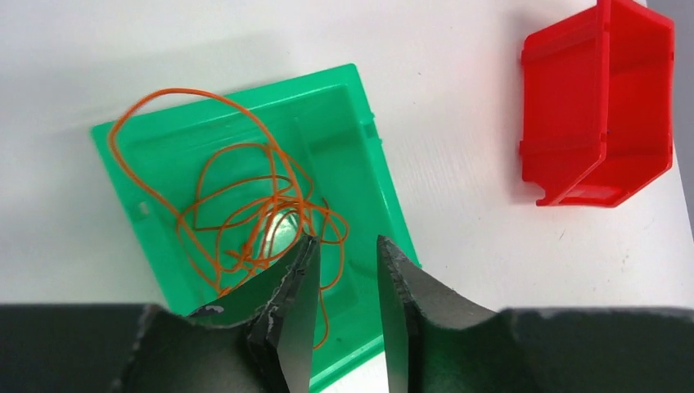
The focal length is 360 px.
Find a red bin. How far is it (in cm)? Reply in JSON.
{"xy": [596, 59], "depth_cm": 28.4}
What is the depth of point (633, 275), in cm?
45.4
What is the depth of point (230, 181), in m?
0.226
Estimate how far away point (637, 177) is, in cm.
34.9
